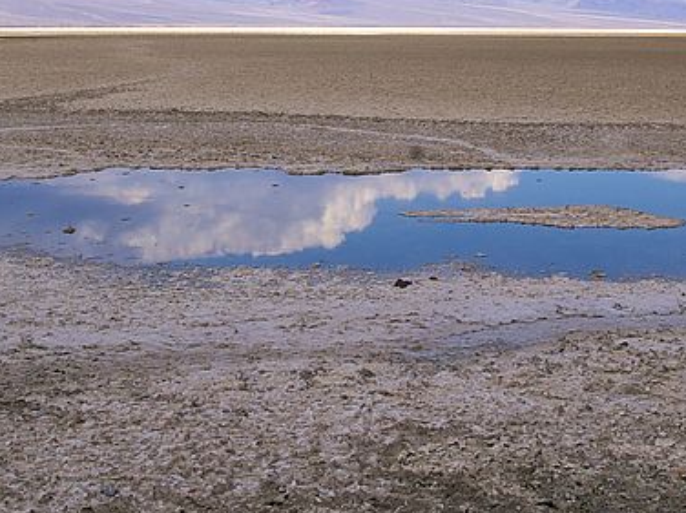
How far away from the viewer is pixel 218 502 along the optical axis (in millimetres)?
7605

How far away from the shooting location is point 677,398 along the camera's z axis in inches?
373

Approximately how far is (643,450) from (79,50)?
71.2 metres

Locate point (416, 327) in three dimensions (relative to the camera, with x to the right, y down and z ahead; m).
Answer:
(0.73, 0.70, 11.69)

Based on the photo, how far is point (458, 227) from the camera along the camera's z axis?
1699cm

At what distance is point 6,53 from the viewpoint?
68.8 m

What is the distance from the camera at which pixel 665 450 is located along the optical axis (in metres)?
8.39

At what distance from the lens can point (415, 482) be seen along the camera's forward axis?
7.91 m

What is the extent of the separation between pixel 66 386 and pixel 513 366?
378 cm

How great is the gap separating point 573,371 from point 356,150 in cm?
1567

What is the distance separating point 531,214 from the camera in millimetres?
17844

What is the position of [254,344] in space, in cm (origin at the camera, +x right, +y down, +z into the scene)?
(-81, 81, 1116)

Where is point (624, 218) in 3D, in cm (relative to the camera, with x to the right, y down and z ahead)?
(422, -57, 1752)

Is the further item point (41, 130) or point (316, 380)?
point (41, 130)

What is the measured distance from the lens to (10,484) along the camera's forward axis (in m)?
7.87

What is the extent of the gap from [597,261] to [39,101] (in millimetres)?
25904

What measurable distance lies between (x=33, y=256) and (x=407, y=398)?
6.97 metres

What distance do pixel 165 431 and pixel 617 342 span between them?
451 cm

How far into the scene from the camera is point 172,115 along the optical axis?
1280 inches

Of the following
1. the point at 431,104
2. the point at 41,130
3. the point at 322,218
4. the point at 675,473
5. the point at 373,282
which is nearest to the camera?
the point at 675,473

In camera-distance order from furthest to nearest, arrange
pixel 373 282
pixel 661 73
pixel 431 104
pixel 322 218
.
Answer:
pixel 661 73 > pixel 431 104 > pixel 322 218 > pixel 373 282

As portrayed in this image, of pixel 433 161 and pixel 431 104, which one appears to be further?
pixel 431 104

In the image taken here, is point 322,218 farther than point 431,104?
No
